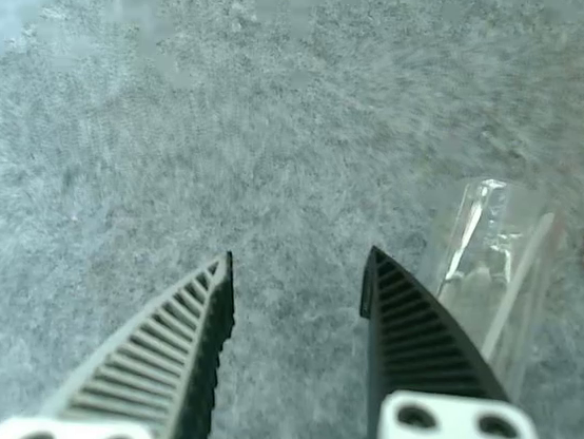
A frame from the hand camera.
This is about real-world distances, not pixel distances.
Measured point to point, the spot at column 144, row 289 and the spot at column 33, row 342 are 0.042 m apart.
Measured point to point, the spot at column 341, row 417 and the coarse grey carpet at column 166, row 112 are 0.138 m apart.
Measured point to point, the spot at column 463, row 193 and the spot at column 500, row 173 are 0.020 m apart.
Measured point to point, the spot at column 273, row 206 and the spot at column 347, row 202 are 0.030 m apart.
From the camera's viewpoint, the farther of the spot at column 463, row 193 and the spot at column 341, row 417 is the spot at column 463, row 193.
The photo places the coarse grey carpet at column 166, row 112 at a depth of 0.199 m.
